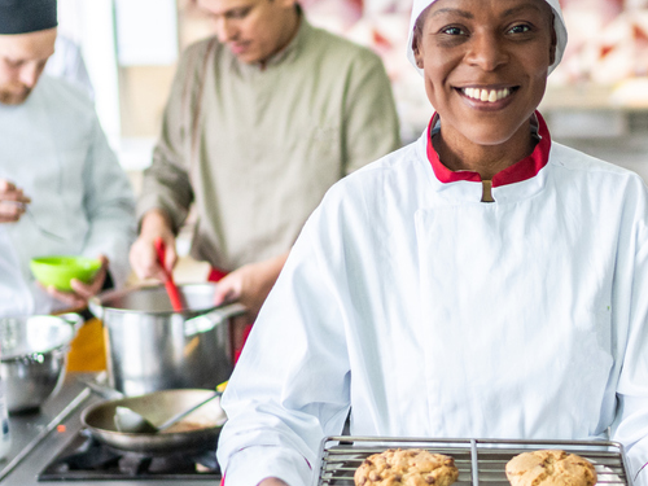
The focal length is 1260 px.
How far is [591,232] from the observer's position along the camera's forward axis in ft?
4.96

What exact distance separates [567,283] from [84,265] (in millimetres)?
1364

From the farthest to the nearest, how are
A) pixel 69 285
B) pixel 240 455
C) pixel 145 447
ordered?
1. pixel 69 285
2. pixel 145 447
3. pixel 240 455

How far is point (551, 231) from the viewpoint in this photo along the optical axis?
1.51 metres

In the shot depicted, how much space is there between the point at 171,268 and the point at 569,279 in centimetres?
126

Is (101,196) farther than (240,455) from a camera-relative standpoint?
Yes

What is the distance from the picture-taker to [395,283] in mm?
1538

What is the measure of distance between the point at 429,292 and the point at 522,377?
0.15 m

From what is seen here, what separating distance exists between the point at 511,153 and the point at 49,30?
146 cm

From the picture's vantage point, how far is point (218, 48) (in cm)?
291

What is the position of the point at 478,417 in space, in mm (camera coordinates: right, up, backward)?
(188, -213, -1520)

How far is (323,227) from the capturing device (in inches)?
60.6

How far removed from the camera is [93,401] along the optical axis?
2375mm

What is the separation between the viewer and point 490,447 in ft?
4.87

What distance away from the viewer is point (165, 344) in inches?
85.9

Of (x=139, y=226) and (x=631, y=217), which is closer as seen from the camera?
(x=631, y=217)

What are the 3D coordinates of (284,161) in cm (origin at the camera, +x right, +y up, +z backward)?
(-8, 18, -280)

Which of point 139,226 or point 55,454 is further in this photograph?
point 139,226

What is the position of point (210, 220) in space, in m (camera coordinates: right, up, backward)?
(-0.25, 0.05, -2.90)

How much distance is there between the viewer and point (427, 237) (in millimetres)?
1529

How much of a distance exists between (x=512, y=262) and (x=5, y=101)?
5.31ft

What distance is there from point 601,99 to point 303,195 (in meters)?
4.82

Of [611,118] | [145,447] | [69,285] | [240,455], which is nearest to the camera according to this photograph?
[240,455]
